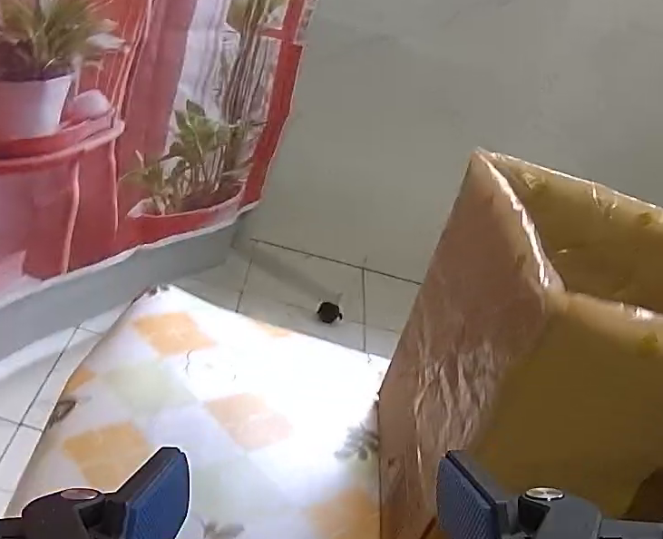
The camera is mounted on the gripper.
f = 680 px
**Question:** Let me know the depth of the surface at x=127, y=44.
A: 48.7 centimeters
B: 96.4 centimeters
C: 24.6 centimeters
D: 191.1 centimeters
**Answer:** B

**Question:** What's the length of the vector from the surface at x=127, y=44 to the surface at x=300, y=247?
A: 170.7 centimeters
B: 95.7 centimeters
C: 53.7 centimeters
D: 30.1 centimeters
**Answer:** B

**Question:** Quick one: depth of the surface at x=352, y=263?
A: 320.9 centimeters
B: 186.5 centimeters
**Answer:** B

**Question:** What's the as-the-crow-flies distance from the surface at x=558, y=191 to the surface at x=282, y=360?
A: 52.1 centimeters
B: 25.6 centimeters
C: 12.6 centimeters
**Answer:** B

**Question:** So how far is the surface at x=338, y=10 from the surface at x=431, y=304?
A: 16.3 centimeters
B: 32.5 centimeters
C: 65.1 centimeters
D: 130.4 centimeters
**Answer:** D

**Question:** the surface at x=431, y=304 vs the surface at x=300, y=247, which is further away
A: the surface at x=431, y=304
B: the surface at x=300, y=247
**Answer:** B

